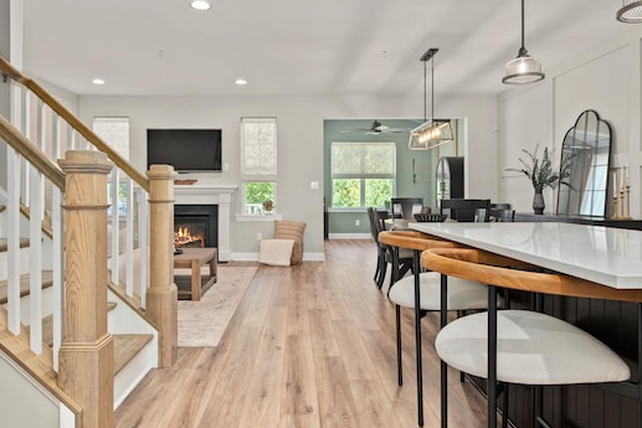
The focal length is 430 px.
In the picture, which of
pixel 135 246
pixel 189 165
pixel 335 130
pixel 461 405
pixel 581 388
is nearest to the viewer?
pixel 581 388

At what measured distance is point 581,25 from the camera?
407cm

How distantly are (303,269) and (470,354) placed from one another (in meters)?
4.90

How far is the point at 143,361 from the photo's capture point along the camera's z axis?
2.43m

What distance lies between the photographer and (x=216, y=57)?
4.80 meters

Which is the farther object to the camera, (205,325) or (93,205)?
(205,325)

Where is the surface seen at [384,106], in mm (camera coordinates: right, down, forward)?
(1006, -1731, 6797)

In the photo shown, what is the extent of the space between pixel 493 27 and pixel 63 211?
4.03 metres

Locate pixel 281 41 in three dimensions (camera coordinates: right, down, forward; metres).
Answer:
(-0.41, -1.78, 4.31)

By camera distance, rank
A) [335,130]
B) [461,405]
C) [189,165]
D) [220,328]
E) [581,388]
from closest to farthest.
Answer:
[581,388] → [461,405] → [220,328] → [189,165] → [335,130]

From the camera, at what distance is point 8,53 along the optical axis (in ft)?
8.57

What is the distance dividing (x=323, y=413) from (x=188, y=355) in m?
1.12

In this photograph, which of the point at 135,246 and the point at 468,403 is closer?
the point at 468,403

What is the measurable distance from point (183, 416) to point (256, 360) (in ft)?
2.43

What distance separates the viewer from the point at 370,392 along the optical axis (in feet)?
7.50

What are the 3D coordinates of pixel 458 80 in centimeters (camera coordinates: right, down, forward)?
(189, -185, 590)

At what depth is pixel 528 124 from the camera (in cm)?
609

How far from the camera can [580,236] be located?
71.7 inches

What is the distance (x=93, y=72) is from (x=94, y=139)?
344 centimetres

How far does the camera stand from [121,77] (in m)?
5.53

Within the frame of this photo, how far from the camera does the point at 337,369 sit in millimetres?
2589

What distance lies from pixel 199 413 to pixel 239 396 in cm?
24
